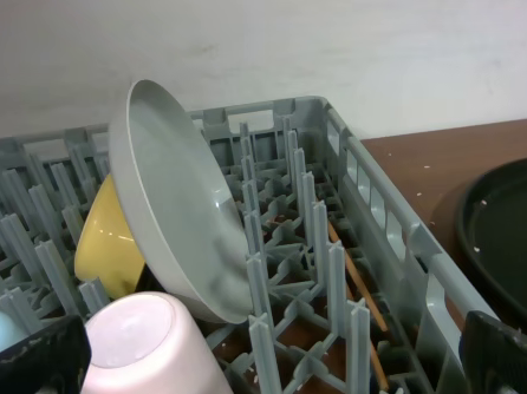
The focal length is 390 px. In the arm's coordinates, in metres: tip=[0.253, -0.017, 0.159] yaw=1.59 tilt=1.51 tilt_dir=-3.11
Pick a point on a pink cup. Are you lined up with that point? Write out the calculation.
Pink cup: at (154, 352)
Going straight down, the gripper lands: below the picture
Gap right in the picture ≈ -0.066 m
Gap up in the picture ≈ 0.056 m
Picture right, in the arm's axes = (cos(yaw), sin(yaw)) = (cos(1.59), sin(1.59)) = (-0.019, 1.000)
Picture up, in the arm's axes = (-sin(yaw), cos(yaw)) = (-1.000, -0.019)
Move = gap right · picture right + gap up · picture up = -0.066 · (-0.019, 1.000) + 0.056 · (-1.000, -0.019) = (-0.055, -0.067) m
New position = tip + move = (0.253, -0.017) + (-0.055, -0.067) = (0.198, -0.084) m
Length of the move = √((-0.055)² + (-0.067)²) = 0.087 m
Lined up (within 0.02 m)? 0.087 ≥ 0.02, so no
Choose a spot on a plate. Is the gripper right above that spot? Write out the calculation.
Plate: at (176, 198)
Going straight down, the gripper lands: below the picture
Gap right in the picture ≈ -0.090 m
Gap up in the picture ≈ 0.207 m
Picture right, in the arm's axes = (cos(yaw), sin(yaw)) = (cos(1.59), sin(1.59)) = (-0.019, 1.000)
Picture up, in the arm's axes = (-sin(yaw), cos(yaw)) = (-1.000, -0.019)
Move = gap right · picture right + gap up · picture up = -0.090 · (-0.019, 1.000) + 0.207 · (-1.000, -0.019) = (-0.205, -0.094) m
New position = tip + move = (0.253, -0.017) + (-0.205, -0.094) = (0.048, -0.111) m
Length of the move = √((-0.205)² + (-0.094)²) = 0.226 m
Lined up (within 0.02 m)? 0.226 ≥ 0.02, so no
